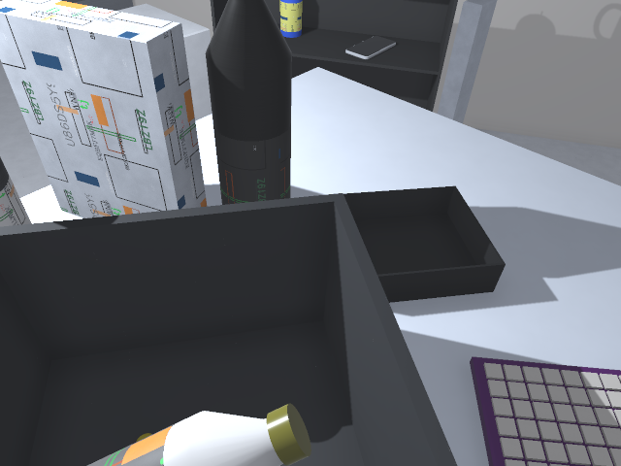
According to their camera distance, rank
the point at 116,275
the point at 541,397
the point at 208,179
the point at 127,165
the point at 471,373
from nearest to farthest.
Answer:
the point at 116,275
the point at 541,397
the point at 471,373
the point at 127,165
the point at 208,179

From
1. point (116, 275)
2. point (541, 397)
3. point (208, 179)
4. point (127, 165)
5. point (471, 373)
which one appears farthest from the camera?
point (208, 179)

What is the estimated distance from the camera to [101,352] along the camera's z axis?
0.484 metres

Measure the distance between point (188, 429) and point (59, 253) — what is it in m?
0.209

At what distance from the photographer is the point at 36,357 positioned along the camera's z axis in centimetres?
44.1

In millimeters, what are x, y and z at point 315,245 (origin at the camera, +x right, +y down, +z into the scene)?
(5, 11, 444)

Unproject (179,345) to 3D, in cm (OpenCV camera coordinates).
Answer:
(-13.6, 11.6, 49.5)

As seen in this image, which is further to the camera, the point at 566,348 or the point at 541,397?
the point at 566,348

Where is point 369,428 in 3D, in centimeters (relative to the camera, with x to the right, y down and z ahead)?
(4.7, 15.6, 38.1)

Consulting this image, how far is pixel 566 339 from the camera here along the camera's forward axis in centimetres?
52.4

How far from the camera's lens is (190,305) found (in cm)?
46.4

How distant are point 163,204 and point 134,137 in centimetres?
8.7

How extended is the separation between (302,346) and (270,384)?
0.180 feet

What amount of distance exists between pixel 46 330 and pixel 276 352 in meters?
0.219

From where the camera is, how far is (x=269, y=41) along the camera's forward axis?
45.8cm

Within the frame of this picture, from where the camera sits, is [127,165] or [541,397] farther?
[127,165]

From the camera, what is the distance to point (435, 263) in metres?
0.599

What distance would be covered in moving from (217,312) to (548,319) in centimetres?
37.0

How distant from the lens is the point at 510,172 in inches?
30.02

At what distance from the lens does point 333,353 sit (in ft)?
1.613

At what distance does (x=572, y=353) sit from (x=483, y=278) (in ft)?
0.390

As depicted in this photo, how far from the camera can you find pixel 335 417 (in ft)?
1.453

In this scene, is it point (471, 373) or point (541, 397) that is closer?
point (541, 397)
